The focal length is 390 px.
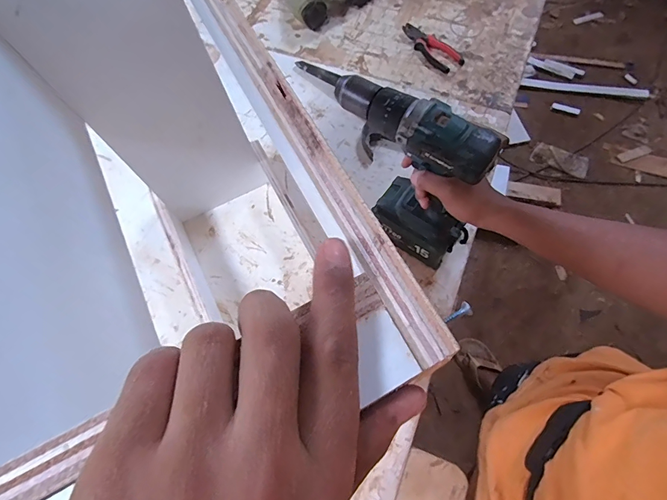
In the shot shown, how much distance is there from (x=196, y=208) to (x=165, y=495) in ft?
2.102

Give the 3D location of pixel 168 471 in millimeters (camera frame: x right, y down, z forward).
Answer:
(-46, 63, 116)

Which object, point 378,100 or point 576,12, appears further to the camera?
point 576,12

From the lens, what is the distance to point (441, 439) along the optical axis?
1.217 m

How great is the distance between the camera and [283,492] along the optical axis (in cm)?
11.5

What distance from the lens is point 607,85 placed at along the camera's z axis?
1.693 meters

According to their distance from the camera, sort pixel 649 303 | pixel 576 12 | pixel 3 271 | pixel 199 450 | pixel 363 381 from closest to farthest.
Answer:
pixel 199 450
pixel 363 381
pixel 3 271
pixel 649 303
pixel 576 12

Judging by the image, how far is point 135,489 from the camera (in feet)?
0.374

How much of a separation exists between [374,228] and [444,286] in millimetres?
478

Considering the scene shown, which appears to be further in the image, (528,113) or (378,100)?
(528,113)

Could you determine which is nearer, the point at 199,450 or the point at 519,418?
the point at 199,450

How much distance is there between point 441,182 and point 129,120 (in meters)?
0.412

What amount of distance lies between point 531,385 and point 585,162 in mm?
1363

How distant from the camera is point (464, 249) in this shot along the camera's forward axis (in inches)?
25.03

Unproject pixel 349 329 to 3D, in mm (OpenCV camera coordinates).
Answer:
(7, 30, 147)

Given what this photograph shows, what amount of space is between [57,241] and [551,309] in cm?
137.9

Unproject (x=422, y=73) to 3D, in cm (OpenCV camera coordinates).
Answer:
(19.0, -37.3, 80.9)

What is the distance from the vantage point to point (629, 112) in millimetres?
1648

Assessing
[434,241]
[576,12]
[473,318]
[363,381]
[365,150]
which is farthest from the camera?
[576,12]

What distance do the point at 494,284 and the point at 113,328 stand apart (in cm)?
129.6

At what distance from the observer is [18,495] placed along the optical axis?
0.150 meters

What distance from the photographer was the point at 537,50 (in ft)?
5.988

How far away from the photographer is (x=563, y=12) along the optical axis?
1.911 meters
